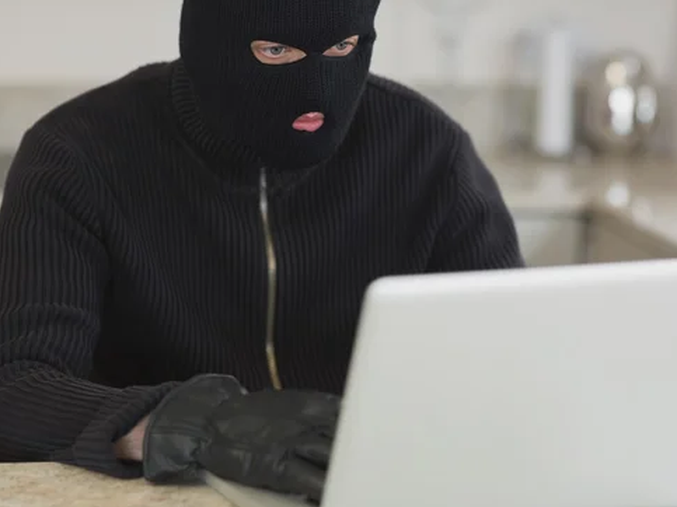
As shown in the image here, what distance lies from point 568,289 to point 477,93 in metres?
2.30

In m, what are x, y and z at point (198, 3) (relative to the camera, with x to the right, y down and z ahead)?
(-0.16, -0.28, 1.58)

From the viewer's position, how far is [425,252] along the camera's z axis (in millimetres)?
1761

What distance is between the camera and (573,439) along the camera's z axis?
104 cm

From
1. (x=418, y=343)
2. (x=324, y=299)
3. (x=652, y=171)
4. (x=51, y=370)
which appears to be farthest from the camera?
(x=652, y=171)

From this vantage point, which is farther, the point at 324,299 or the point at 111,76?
the point at 111,76

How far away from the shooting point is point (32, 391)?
4.42 feet

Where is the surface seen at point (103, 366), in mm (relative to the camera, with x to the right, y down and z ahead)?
(-287, 137, 1721)

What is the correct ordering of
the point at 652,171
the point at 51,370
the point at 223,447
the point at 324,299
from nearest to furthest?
the point at 223,447 → the point at 51,370 → the point at 324,299 → the point at 652,171

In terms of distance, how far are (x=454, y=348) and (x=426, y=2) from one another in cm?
228

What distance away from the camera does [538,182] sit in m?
2.86

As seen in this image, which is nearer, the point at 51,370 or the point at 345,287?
the point at 51,370

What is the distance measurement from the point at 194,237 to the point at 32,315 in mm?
296

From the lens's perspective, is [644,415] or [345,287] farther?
[345,287]

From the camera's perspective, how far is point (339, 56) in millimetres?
1566

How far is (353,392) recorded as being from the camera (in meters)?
0.94

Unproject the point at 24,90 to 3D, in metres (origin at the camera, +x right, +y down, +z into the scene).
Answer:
(-0.67, -0.35, 3.04)

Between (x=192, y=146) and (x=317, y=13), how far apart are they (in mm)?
268

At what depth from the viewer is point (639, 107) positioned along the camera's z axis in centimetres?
314

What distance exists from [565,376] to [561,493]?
0.40 ft

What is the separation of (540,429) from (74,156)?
2.61 feet

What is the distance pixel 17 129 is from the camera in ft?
10.0

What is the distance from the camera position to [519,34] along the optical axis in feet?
10.5
